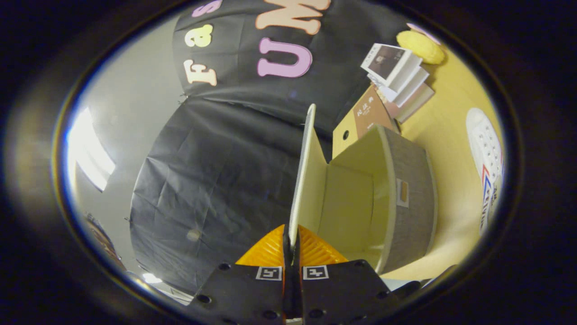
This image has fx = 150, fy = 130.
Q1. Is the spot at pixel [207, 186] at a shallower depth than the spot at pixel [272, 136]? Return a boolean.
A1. true

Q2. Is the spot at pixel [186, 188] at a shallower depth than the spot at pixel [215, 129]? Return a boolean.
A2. true

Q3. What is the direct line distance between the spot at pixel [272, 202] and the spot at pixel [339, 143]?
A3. 0.540 m

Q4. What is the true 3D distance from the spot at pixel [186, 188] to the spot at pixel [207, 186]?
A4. 0.152 m

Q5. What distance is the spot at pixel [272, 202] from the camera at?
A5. 0.796 m

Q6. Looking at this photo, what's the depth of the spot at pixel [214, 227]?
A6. 0.678 m

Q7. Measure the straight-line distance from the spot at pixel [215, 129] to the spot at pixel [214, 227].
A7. 0.724 m

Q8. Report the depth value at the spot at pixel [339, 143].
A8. 0.804 m

